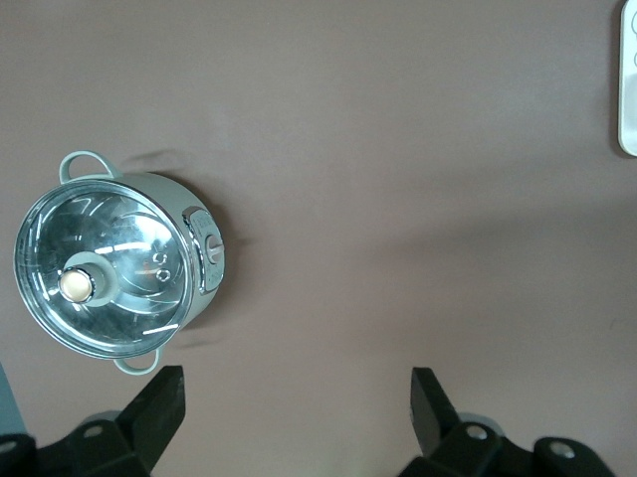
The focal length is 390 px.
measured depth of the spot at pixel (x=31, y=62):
582 mm
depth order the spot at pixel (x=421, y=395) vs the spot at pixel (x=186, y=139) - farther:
The spot at pixel (x=186, y=139)
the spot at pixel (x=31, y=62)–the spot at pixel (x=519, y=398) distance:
938 mm
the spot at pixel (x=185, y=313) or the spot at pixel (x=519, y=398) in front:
The spot at pixel (x=185, y=313)
